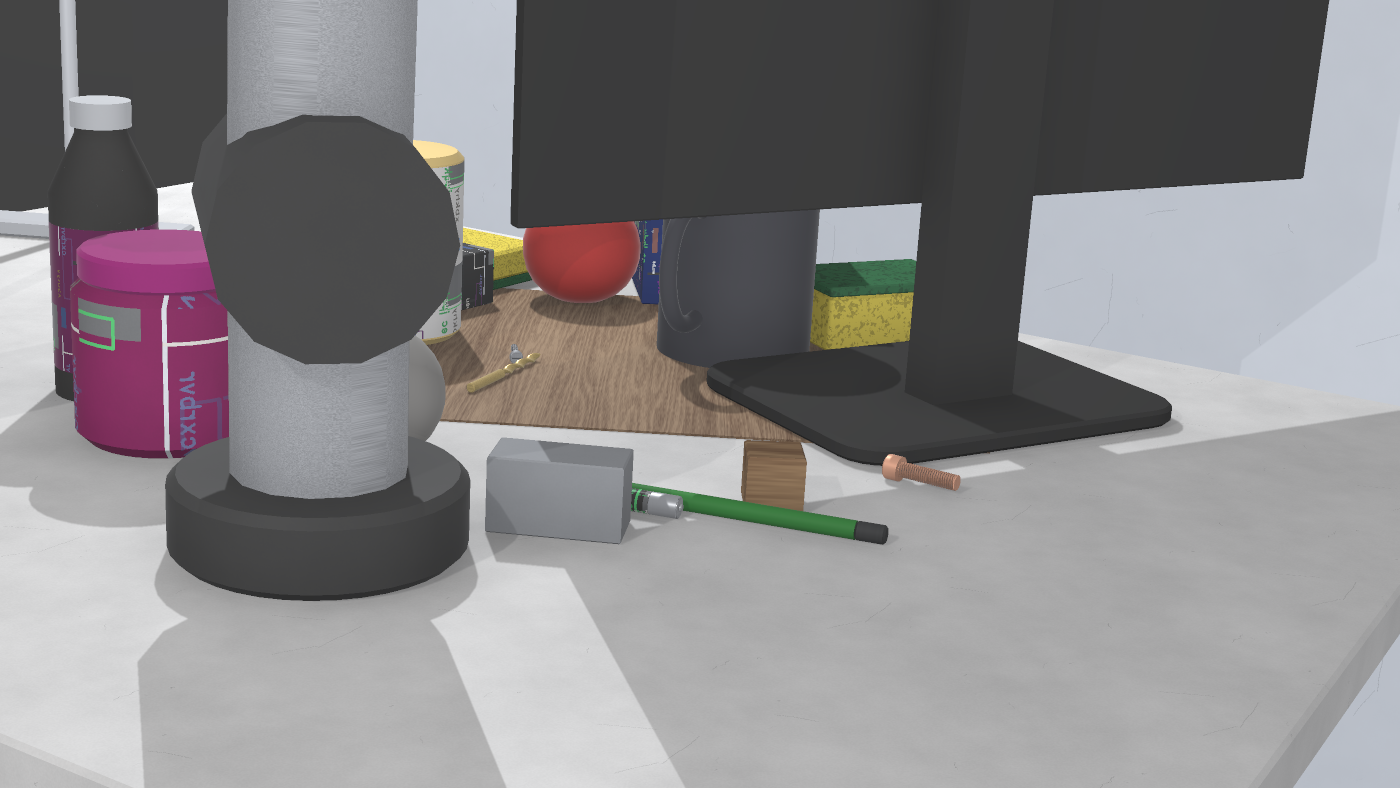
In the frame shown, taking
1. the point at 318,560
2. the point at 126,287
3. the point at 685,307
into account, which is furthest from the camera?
the point at 685,307

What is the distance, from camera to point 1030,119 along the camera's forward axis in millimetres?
1022

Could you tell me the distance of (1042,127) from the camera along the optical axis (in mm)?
1063

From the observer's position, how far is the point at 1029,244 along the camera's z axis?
1.462 meters

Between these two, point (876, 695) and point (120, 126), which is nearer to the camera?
point (876, 695)

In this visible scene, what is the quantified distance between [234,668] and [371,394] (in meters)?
0.129

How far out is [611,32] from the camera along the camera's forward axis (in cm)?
91.1

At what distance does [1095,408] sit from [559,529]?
0.346 metres

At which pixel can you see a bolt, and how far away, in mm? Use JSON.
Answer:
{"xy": [918, 473], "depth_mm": 942}

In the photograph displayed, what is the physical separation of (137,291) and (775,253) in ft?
1.211

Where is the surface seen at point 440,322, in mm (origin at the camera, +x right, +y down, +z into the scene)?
(-151, -42, 1135)

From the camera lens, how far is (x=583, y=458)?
848mm

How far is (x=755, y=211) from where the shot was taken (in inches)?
38.59

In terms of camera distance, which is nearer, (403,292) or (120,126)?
(403,292)

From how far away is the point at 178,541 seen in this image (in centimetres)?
78.5

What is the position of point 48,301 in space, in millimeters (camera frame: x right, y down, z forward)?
(-398, -56, 1188)

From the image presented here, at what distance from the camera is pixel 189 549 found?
0.779 m

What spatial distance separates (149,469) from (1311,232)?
826 millimetres
